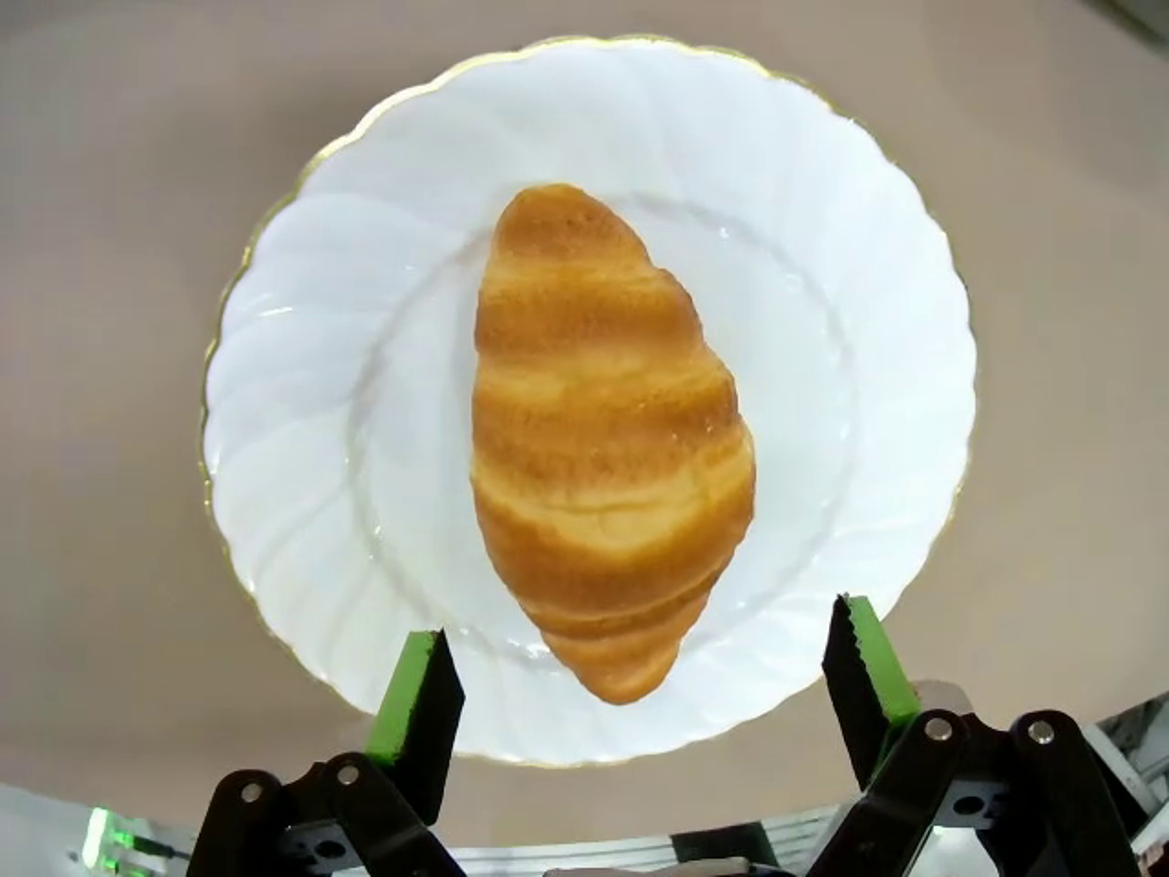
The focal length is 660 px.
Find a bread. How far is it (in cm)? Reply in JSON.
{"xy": [610, 446], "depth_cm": 13.3}
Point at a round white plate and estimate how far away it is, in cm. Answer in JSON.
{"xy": [309, 348], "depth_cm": 14.8}
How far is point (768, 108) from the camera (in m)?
0.138
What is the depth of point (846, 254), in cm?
15.9
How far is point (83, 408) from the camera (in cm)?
15.4
